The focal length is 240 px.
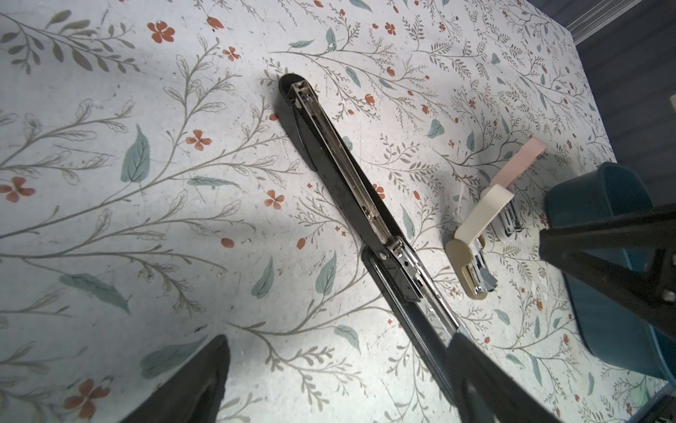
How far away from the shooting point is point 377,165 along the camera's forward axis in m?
0.23

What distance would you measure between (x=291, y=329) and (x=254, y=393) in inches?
1.51

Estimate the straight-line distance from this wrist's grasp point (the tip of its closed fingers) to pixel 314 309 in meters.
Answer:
0.08

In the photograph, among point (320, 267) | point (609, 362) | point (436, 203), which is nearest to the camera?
point (320, 267)

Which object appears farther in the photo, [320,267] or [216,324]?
[320,267]

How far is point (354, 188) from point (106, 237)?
15.0cm

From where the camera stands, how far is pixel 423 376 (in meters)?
0.19

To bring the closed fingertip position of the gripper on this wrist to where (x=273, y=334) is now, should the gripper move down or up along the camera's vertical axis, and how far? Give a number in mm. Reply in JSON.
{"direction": "down", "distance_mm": 24}

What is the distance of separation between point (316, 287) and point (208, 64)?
175mm

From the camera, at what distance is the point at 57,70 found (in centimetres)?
13.8

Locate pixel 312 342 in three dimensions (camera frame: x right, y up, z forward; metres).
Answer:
(-0.018, -0.084, 0.164)

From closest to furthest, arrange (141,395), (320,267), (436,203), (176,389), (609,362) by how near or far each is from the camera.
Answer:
(176,389)
(141,395)
(320,267)
(436,203)
(609,362)

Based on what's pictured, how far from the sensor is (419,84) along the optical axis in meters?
0.28

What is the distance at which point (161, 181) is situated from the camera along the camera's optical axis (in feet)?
0.48

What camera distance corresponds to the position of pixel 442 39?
1.079ft

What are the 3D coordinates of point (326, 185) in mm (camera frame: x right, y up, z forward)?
(-10, 20, 197)

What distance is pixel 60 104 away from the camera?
0.443 feet

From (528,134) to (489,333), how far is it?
30.1 centimetres

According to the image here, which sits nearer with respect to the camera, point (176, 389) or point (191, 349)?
point (176, 389)

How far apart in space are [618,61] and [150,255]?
0.96 m

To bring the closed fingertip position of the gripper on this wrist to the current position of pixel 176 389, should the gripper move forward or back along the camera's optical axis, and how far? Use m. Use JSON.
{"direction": "back", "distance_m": 0.028}

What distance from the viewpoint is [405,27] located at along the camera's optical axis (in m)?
0.30

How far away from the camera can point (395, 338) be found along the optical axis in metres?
0.19

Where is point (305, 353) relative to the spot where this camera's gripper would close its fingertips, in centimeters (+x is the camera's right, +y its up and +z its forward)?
(-2.2, -3.9, 6.7)

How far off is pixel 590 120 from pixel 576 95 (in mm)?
60

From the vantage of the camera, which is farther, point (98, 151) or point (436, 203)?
point (436, 203)

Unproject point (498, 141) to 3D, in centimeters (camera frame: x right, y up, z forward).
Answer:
(22.2, 9.1, 33.0)
